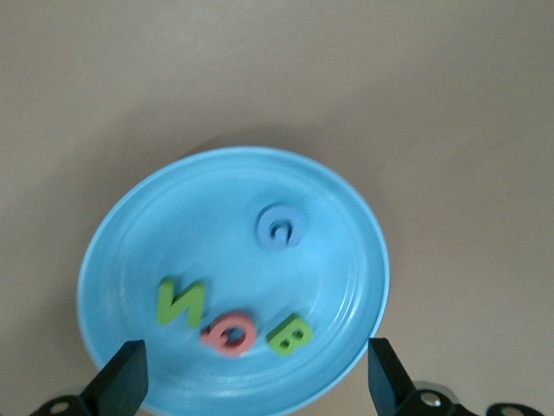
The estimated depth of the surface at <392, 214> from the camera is 27 cm.
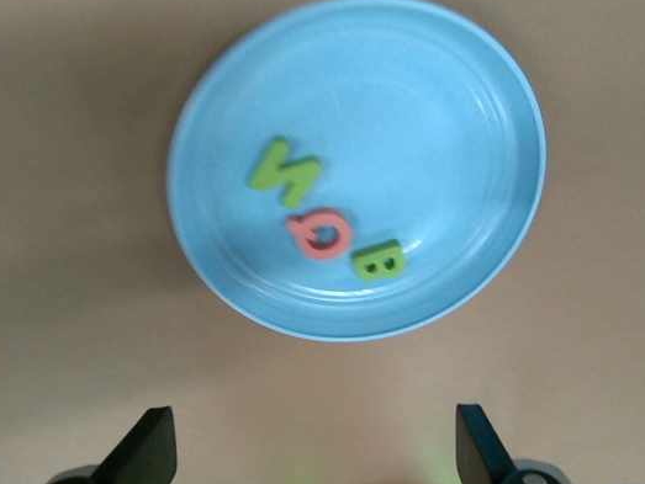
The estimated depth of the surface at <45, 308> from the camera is 30 cm.
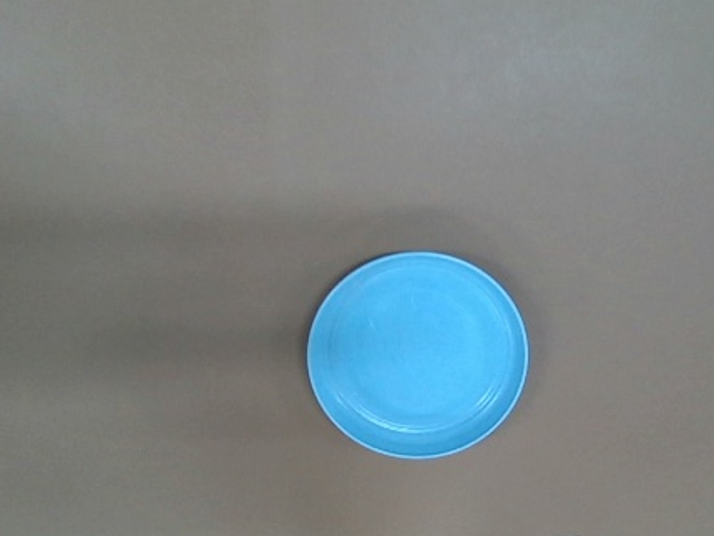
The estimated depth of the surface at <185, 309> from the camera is 60 cm.
